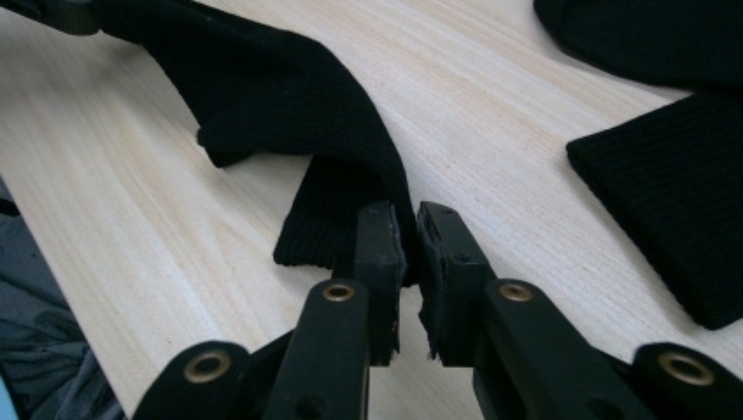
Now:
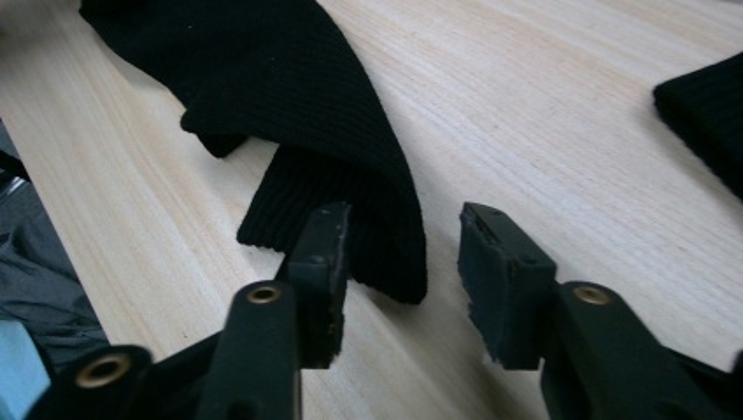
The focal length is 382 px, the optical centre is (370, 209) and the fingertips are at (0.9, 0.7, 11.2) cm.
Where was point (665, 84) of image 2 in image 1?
[575, 142]
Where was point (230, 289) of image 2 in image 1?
[215, 301]
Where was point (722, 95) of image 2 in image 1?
[613, 153]
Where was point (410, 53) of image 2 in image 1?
[379, 100]
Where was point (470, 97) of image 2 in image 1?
[428, 140]
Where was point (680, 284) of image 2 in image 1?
[583, 296]
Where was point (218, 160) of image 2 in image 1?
[208, 181]
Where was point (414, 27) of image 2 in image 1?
[383, 78]
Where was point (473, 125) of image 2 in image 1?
[430, 164]
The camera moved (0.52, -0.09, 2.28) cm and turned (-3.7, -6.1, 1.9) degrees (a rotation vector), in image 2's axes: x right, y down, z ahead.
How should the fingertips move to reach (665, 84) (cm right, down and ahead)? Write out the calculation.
In image 1: (575, 142)
Lens distortion: small
Corrected for the turn = (575, 142) rotated by (3.7, 6.1, -1.9) degrees = (631, 103)
Shift in x = 631 - 665 = -34 px
Pixels from centre = 631 - 370 = 261 px
Depth = (focal length * move right - pixels from centre * move ahead) / shift = (382 * 0.52 - 261 * 2.28) / (-34) = (198.64 - 595.08) / (-34) = -396.44 / (-34) = 11.7 cm
Right of the camera = (x - centre x) * depth / focal length = (665 - 370) * 11.7 / 382 = 9.0 cm
Down from the camera = (y - centre y) * depth / focal length = (84 - 209) * 11.7 / 382 = -3.8 cm
From the fingertips = (right, down, depth) - fingertips = (9.0, -3.8, 11.7) - (0.9, 0.7, 11.2) = (8.1, -4.5, 0.5) cm
Is that point where the fingertips would close? no
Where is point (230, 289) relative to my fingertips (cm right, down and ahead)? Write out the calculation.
In image 1: (215, 301)
Lens distortion: small
Corrected for the turn = (215, 301) rotated by (3.7, 6.1, -1.9) degrees = (265, 277)
Shift in x = 265 - 230 = 35 px
Pixels from centre = 265 - 370 = -105 px
Depth = (focal length * move right - pixels from centre * move ahead) / shift = (382 * 0.52 - (-105) * 2.28) / 35 = (198.64 - (-239.4)) / 35 = 438.04 / 35 = 12.5 cm
Right of the camera = (x - centre x) * depth / focal length = (230 - 370) * 12.5 / 382 = -4.6 cm
Down from the camera = (y - centre y) * depth / focal length = (289 - 209) * 12.5 / 382 = 2.6 cm
From the fingertips = (right, down, depth) - fingertips = (-4.6, 2.6, 12.5) - (0.9, 0.7, 11.2) = (-5.5, 1.9, 1.3) cm
Is that point where the fingertips would close? no
